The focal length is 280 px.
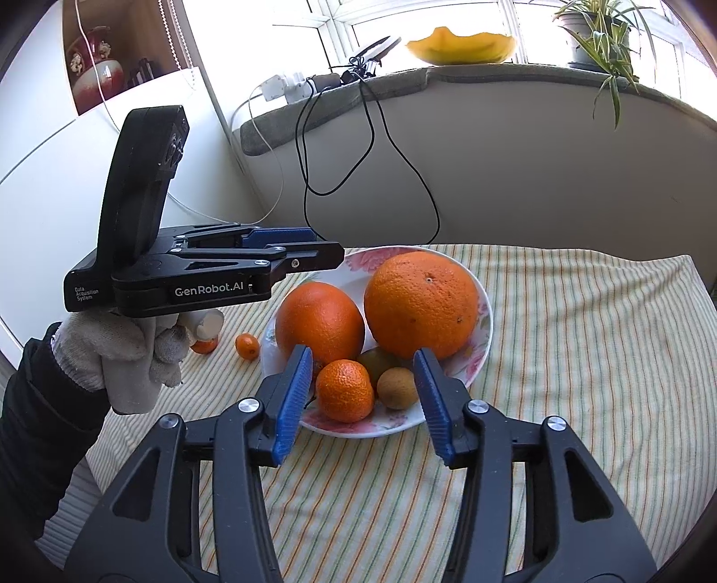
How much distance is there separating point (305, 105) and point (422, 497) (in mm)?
545

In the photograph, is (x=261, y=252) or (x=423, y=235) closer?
(x=261, y=252)

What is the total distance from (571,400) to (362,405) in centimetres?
14.2

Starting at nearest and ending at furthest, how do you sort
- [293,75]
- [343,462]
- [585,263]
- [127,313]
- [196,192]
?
[127,313] < [343,462] < [585,263] < [293,75] < [196,192]

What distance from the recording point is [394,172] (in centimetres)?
45.3

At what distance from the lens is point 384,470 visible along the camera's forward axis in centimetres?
14.4

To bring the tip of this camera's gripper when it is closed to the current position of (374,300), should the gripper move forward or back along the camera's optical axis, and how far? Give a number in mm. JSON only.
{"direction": "forward", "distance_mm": 35}

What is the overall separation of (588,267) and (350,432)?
25.4 centimetres

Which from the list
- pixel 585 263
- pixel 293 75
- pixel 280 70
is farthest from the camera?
pixel 280 70

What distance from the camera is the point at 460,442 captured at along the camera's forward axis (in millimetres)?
63

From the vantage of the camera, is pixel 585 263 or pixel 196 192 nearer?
pixel 585 263

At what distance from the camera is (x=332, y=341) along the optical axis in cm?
16.8

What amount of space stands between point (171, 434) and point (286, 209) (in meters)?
0.602

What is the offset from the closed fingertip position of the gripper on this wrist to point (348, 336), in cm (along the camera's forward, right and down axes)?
(4.6, -0.8, -0.3)

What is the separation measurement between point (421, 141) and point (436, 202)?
116 mm

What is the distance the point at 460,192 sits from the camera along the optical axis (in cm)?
42.9

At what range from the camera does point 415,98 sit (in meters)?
0.346

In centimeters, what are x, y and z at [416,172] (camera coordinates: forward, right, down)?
(43.7, 9.7, -18.8)

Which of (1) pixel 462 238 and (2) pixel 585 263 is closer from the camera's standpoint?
(2) pixel 585 263

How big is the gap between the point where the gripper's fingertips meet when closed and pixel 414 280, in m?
0.056

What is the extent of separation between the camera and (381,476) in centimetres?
14.0

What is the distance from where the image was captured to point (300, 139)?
452mm

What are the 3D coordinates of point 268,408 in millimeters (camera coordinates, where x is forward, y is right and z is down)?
(75, -28, 38)

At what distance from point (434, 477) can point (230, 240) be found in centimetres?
20.9

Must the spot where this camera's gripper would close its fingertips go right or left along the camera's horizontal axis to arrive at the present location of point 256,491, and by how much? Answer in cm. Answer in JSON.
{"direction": "left", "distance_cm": 2.4}

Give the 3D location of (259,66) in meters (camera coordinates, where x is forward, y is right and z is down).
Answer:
(0.535, -0.272, -0.584)

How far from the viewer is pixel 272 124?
0.466 m
